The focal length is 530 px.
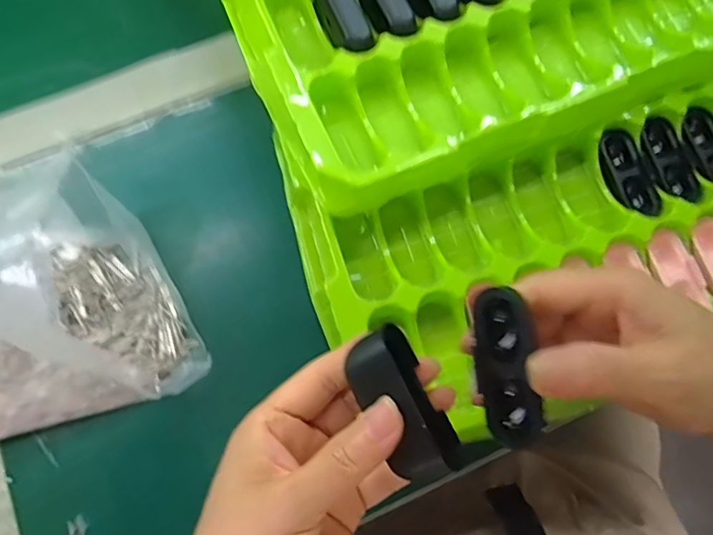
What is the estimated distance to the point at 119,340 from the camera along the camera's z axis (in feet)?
1.070

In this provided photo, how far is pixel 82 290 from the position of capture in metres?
0.336

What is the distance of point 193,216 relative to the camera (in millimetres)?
356

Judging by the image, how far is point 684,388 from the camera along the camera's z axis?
0.680 feet

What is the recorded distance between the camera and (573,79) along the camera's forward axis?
1.176 feet

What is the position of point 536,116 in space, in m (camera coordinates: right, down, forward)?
(0.110, -0.093, 0.326)

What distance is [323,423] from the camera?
247 mm

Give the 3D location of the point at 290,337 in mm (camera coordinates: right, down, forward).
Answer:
(-44, 46, 355)

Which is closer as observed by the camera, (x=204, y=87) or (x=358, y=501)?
(x=358, y=501)

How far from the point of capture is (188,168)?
0.366 m

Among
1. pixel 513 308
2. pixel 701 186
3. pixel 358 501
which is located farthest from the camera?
pixel 701 186

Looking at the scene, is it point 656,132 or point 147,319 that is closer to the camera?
point 147,319

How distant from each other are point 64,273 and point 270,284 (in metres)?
0.130

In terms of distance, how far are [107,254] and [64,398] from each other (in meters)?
0.092

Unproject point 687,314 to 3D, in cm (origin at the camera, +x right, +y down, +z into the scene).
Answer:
(13.7, 1.9, 22.0)

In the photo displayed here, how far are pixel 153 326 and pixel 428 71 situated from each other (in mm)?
238

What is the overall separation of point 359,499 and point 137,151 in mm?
272

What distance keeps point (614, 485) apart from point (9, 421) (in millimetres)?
480

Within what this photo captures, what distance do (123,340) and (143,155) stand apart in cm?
12.9

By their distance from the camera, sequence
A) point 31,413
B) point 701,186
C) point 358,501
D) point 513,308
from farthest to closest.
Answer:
point 701,186 → point 31,413 → point 358,501 → point 513,308

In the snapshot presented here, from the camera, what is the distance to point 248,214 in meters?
0.355

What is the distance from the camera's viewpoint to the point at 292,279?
35.2 cm
